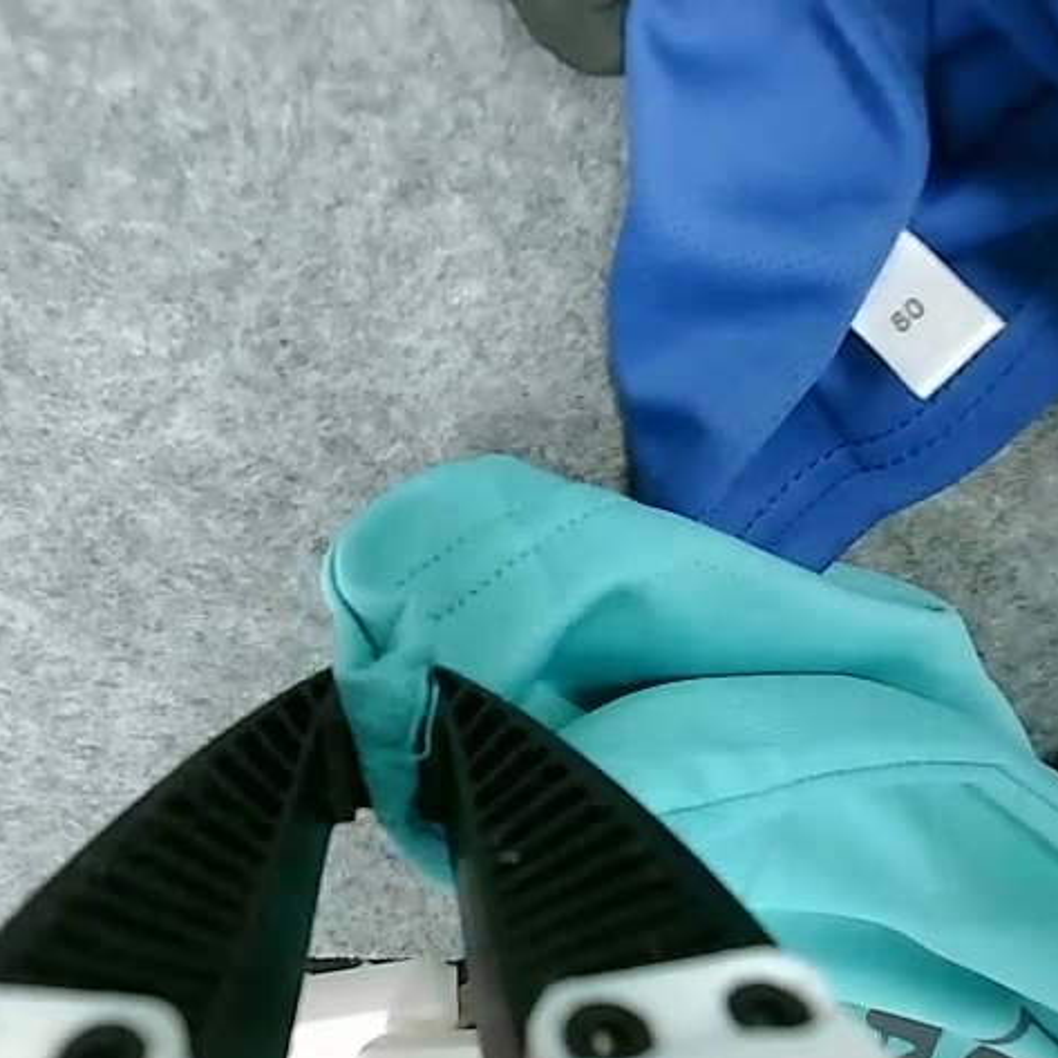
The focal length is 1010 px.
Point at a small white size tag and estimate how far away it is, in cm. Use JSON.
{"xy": [927, 327], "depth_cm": 13.8}
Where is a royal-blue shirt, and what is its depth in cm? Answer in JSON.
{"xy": [795, 157], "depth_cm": 13.4}
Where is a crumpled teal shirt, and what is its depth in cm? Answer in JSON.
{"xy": [728, 672], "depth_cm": 16.1}
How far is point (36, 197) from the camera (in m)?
0.149
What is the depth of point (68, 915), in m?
0.086
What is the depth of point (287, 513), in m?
0.178
